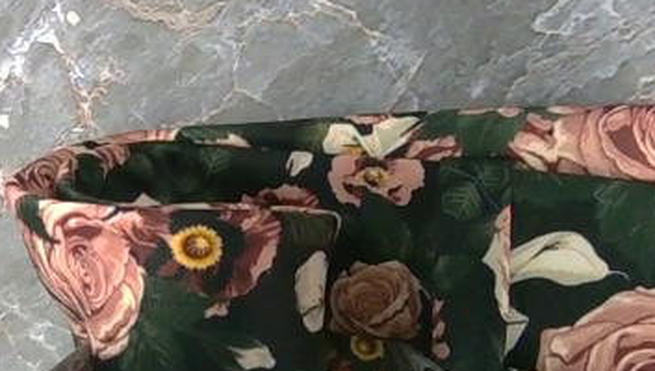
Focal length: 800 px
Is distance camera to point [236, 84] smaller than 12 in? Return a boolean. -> true
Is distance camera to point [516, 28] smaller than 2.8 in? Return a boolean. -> false
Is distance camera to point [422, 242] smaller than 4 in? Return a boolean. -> false
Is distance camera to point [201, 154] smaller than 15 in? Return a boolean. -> true
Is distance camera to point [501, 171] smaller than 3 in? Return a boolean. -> false
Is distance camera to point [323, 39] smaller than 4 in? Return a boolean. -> false
